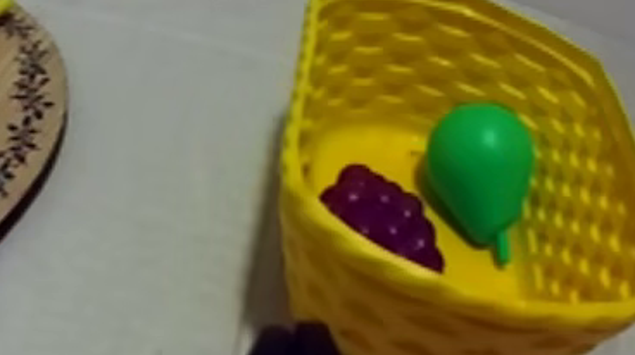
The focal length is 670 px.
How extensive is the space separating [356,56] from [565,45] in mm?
125

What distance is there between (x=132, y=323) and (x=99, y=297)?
0.021 meters

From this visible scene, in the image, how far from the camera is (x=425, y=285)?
0.716 feet

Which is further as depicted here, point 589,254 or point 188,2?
point 188,2

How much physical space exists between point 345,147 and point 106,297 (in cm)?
17.6

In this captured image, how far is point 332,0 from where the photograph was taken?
0.347 metres

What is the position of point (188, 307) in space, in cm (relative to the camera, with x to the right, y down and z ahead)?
(-6.0, 6.1, 30.7)

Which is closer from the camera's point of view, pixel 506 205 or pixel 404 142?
pixel 506 205

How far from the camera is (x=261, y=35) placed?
0.481 m

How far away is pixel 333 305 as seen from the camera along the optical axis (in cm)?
25.4

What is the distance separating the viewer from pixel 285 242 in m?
0.267

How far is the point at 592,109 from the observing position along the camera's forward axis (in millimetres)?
366

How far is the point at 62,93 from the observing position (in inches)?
14.49

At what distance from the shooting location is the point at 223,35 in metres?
0.469

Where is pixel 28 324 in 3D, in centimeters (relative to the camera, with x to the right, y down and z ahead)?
(-13.0, 6.6, 27.8)

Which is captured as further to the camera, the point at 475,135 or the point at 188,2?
the point at 188,2

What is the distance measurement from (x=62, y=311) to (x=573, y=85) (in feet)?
1.006

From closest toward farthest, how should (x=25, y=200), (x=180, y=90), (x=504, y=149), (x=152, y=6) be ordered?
(x=25, y=200) < (x=504, y=149) < (x=180, y=90) < (x=152, y=6)

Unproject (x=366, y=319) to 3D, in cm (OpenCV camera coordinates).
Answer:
(1.8, 5.3, 24.8)

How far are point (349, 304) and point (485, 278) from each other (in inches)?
5.65

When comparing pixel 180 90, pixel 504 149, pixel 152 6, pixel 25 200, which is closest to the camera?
pixel 25 200

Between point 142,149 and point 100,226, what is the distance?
0.203 ft

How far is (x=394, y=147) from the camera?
42.1 centimetres
